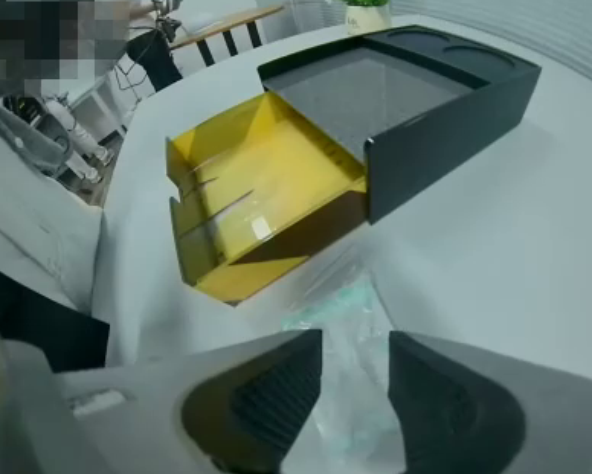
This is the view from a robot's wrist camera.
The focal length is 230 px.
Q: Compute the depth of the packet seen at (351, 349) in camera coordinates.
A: Roughly 5.2 inches from the viewpoint.
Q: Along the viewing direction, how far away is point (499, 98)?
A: I'd say 5.0 inches.
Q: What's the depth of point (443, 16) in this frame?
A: Looks like 19.4 inches.
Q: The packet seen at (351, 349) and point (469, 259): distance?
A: About 4.2 inches.
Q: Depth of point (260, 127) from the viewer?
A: Around 10.8 inches.
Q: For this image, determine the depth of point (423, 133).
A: 4.8 inches.
